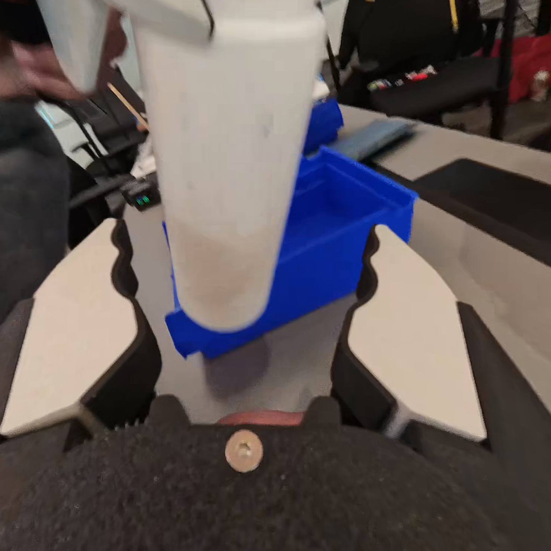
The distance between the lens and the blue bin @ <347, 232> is 30 centimeters.
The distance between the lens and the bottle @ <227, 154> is 11 centimeters.
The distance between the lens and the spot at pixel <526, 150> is 47 centimeters.
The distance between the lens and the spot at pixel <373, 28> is 142 centimeters.
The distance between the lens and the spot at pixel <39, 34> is 9 centimeters.
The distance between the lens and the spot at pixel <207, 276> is 17 centimeters.
